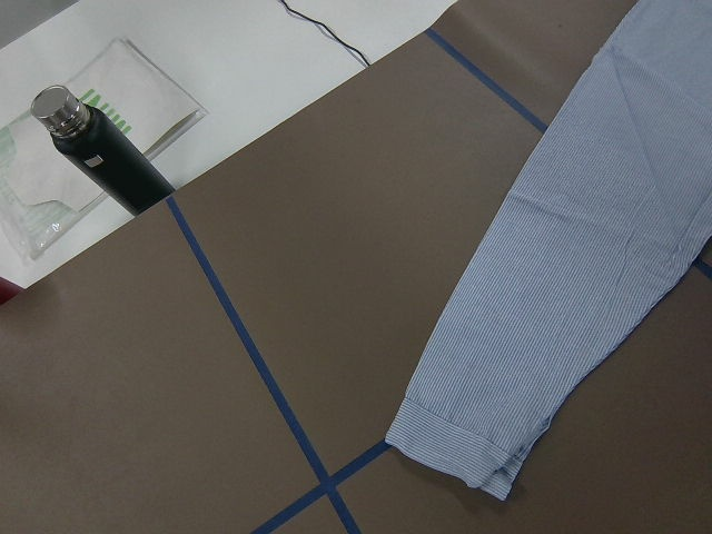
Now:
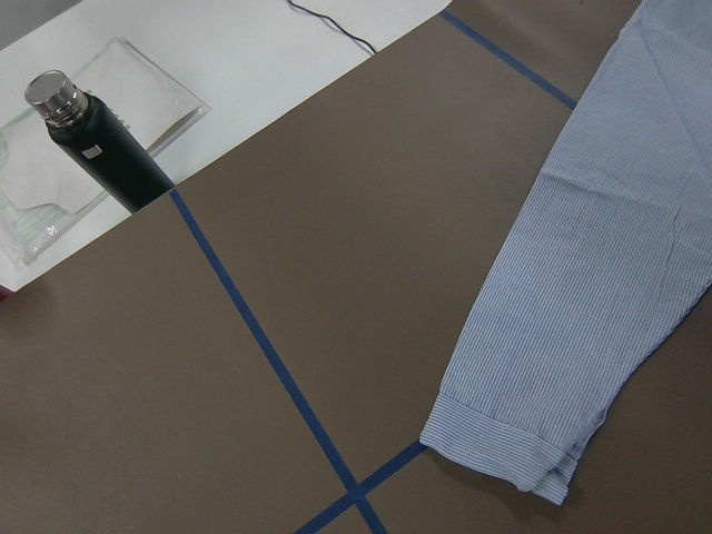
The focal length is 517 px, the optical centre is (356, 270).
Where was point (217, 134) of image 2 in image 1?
[213, 137]
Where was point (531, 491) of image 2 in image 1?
[479, 488]
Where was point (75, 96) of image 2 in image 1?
[77, 109]
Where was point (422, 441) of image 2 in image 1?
[387, 440]
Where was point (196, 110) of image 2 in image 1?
[194, 113]
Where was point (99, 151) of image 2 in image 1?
[100, 161]
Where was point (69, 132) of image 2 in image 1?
[72, 143]
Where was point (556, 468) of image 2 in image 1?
[503, 468]
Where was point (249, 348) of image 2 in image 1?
[236, 350]
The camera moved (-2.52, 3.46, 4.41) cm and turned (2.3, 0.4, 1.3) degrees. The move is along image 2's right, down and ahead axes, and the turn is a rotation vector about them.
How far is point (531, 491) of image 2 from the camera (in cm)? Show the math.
Same point in image 1: (479, 488)
Lens distortion: small
With the camera's turn undone = (479, 488) rotated by (-2.3, -0.4, -1.3) degrees = (483, 510)
Disparity in x = 483 - 531 = -48 px
Pixels from centre = 483 - 356 = 127 px
Depth = (focal length × move right - pixels from centre × move ahead) / disparity = (517 × (-2.52) - 127 × 4.41) / (-48) = (-1302.84 - 560.07) / (-48) = -1862.91 / (-48) = 38.8 cm
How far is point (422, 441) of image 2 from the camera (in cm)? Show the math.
Same point in image 1: (387, 440)
Lens distortion: small
With the camera's turn undone = (387, 440) rotated by (-2.3, -0.4, -1.3) degrees = (388, 463)
Disparity in x = 388 - 422 = -34 px
Pixels from centre = 388 - 356 = 32 px
Depth = (focal length × move right - pixels from centre × move ahead) / disparity = (517 × (-2.52) - 32 × 4.41) / (-34) = (-1302.84 - 141.12) / (-34) = -1443.96 / (-34) = 42.5 cm
